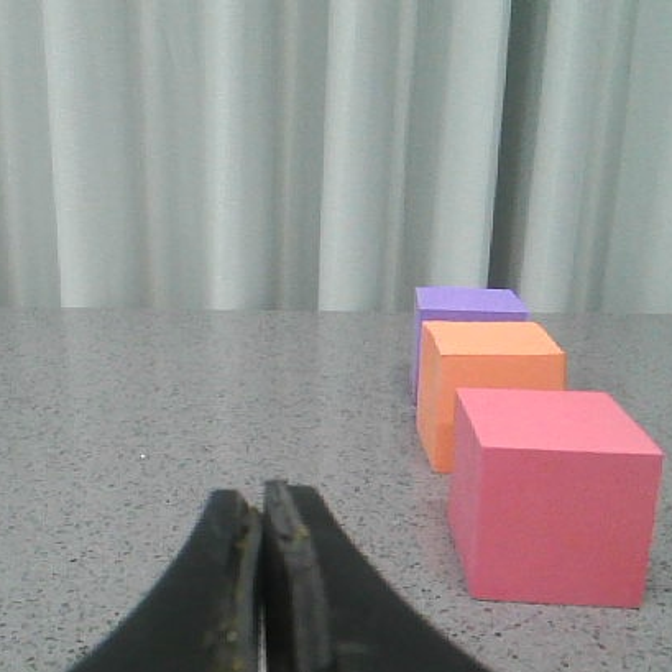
The red-pink cube seen at 556,480 measures 7.5 cm across.
From the camera's viewpoint, the closer of the orange cube seen at 511,354 and the red-pink cube seen at 556,480 is the red-pink cube.
